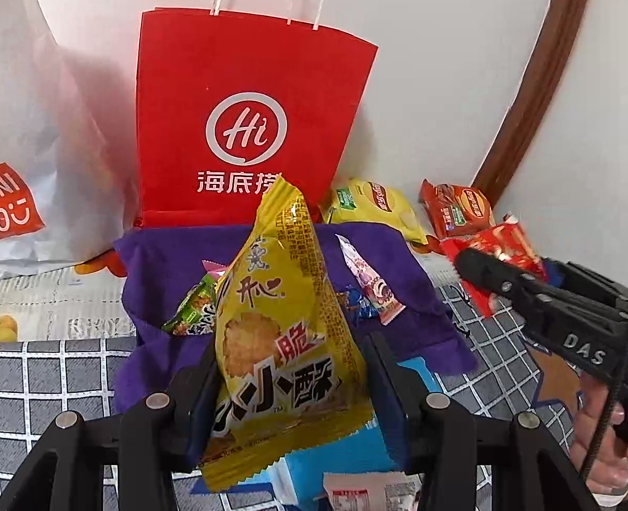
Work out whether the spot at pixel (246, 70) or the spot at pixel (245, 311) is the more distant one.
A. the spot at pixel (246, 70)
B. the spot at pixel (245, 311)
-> A.
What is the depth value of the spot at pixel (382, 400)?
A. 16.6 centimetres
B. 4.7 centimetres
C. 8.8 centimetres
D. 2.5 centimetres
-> C.
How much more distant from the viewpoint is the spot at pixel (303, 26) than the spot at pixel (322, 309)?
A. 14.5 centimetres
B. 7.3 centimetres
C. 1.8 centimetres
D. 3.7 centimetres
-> A.
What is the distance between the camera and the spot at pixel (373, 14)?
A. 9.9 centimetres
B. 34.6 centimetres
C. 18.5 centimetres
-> B.
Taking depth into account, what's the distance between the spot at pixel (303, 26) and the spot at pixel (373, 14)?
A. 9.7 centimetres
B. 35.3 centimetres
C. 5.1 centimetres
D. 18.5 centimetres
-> D.
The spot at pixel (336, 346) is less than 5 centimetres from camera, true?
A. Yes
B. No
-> B.
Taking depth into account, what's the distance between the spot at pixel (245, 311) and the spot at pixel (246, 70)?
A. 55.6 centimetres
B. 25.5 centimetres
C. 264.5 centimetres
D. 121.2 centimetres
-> B.
